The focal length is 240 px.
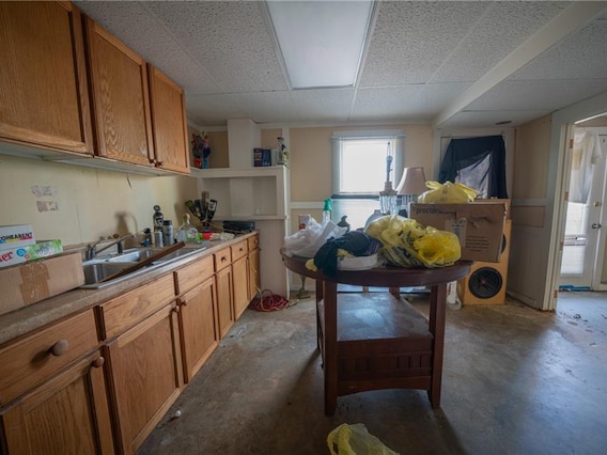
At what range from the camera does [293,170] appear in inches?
126

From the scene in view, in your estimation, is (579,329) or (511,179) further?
(511,179)

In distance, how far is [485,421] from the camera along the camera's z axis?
1.27 m

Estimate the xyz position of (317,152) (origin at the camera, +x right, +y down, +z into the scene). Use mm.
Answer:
(211, -988, 3107)

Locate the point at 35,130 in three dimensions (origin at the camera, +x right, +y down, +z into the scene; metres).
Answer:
(-1.13, -0.41, 1.10)

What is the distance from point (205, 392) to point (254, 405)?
36 cm

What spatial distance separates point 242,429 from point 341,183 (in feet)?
8.55

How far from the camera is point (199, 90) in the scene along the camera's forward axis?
217cm

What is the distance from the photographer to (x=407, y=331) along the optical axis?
1392mm

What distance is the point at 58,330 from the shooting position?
0.86 metres

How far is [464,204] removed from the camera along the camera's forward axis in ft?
3.87

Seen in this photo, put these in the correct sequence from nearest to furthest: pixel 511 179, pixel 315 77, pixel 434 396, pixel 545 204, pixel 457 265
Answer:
pixel 457 265, pixel 434 396, pixel 315 77, pixel 545 204, pixel 511 179

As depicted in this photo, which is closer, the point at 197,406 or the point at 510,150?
the point at 197,406

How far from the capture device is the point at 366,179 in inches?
121

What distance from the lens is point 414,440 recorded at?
1.21 metres

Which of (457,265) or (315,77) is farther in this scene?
(315,77)

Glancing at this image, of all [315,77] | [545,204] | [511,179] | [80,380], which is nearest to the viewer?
[80,380]

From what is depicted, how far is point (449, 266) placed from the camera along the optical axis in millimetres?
1113

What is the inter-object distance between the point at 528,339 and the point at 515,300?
98 centimetres

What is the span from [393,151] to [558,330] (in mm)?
2474

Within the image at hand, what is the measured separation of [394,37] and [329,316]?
5.67 feet

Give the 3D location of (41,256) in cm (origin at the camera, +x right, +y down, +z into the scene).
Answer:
(-98, 11, 97)

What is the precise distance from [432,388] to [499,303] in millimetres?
1975
